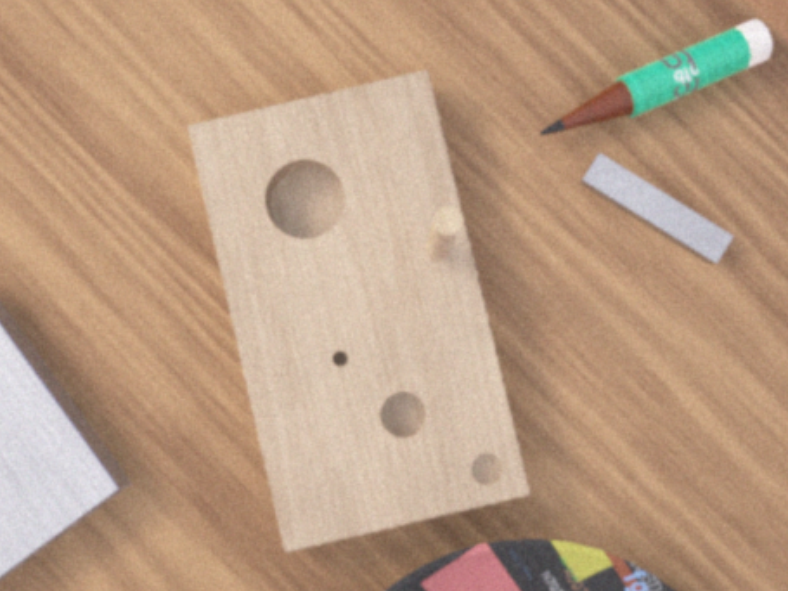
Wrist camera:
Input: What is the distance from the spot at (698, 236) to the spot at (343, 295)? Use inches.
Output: 6.2 inches
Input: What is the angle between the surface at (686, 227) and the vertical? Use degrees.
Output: 90 degrees
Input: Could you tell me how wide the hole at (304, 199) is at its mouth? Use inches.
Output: 1.3 inches
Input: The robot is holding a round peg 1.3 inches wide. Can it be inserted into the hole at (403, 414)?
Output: no
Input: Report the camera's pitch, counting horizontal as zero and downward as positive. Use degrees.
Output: 84 degrees
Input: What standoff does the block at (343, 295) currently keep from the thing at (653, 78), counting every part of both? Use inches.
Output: 1.7 inches
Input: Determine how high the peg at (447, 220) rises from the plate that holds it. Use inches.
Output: 2.5 inches
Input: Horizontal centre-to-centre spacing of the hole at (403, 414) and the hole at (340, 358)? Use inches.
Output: 1.4 inches
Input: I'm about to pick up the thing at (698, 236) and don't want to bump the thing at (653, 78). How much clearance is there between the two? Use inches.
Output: 0.5 inches
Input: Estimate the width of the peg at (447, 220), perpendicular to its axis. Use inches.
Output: 0.4 inches
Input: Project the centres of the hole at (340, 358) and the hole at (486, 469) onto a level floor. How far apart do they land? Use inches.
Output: 3.0 inches
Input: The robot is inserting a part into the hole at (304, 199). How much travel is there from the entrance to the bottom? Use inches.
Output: 0.6 inches
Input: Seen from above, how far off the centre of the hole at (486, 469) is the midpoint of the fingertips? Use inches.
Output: 1.2 inches
